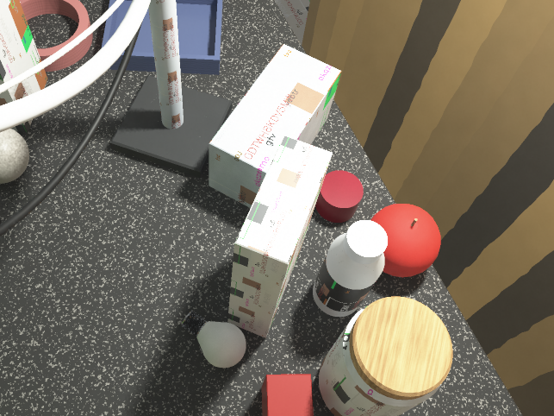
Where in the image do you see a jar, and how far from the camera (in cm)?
(385,362), 38.0 cm

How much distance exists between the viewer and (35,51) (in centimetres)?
57.2

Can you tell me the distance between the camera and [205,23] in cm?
66.9

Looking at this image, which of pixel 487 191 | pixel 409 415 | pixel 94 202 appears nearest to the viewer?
pixel 409 415

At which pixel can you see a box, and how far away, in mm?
(275,234), 371 mm

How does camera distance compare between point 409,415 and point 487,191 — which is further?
point 487,191

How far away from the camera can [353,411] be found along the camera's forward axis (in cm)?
43.6

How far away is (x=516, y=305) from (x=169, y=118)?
1.859ft

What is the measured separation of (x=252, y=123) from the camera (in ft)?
1.710

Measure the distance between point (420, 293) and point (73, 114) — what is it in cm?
38.5

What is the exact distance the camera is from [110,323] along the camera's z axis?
49.9cm

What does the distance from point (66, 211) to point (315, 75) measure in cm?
26.7

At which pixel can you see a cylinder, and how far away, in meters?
(339, 196), 0.547 meters

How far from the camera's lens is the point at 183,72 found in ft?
2.081

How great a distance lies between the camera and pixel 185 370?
19.19 inches

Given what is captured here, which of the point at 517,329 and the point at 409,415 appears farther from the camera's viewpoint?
the point at 517,329

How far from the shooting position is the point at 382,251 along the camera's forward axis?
0.429m

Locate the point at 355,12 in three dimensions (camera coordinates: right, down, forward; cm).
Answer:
(13.1, -32.6, 99.0)

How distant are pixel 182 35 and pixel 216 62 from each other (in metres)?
0.068

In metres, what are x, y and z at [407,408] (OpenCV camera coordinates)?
(0.088, 0.135, 0.402)
